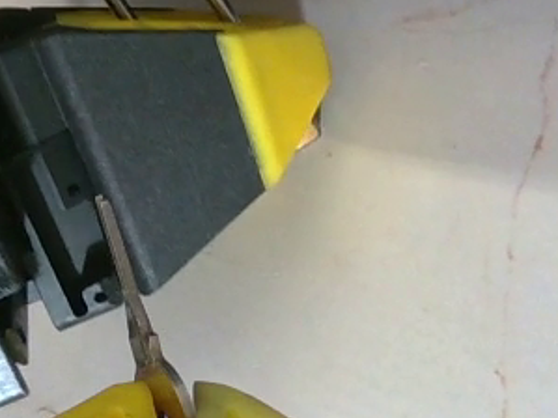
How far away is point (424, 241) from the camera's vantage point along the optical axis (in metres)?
0.173

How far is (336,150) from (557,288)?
0.200 feet

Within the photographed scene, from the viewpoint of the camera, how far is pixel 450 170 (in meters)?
0.169

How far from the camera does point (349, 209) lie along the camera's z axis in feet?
0.610

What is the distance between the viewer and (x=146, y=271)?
0.510 feet

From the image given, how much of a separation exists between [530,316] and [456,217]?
0.083 ft

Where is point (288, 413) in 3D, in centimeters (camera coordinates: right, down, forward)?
(0.2, 5.2, 19.4)

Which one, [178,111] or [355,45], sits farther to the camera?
[355,45]

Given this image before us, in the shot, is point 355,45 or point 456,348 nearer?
point 456,348

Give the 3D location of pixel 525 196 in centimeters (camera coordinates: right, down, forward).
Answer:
(4.9, -0.3, 15.9)

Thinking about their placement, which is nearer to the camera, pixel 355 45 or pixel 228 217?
pixel 228 217

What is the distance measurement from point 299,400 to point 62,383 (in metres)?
0.109

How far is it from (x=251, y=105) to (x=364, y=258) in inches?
2.00

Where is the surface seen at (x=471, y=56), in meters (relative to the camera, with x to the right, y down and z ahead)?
(0.042, -0.034, 0.167)

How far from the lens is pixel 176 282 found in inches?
8.85

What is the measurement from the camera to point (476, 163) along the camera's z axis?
0.544 feet

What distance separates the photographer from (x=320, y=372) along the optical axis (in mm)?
189

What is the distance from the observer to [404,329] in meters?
0.175

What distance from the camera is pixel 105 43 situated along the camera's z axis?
0.456 ft

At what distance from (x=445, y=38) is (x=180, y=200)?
7.1 centimetres

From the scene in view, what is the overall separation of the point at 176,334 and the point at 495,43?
0.122 meters
